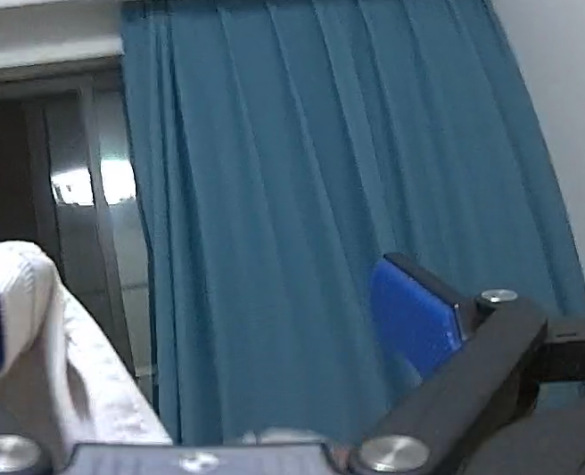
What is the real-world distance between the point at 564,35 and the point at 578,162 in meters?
0.416

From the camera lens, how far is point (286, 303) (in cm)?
193.2

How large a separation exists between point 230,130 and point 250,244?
1.164 ft

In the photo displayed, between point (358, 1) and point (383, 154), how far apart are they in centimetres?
55.1

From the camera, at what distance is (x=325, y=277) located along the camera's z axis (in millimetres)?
1979

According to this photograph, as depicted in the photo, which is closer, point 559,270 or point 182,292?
point 182,292

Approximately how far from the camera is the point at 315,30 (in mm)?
2120

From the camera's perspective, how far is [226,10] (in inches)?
80.97

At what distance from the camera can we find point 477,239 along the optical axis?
2.101 metres

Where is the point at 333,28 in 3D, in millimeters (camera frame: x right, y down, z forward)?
(147, -690, 2127)

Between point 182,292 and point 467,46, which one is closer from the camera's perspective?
point 182,292

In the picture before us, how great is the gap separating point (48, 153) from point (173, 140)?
0.441 metres

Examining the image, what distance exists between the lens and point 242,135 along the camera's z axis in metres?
1.994

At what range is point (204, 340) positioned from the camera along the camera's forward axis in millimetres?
1853

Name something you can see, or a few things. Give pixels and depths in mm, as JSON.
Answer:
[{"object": "curtain", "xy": [334, 178], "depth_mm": 2041}]

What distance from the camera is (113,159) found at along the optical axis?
207.0cm

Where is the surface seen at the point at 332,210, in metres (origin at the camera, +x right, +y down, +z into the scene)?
(0.120, -0.080, 2.010)
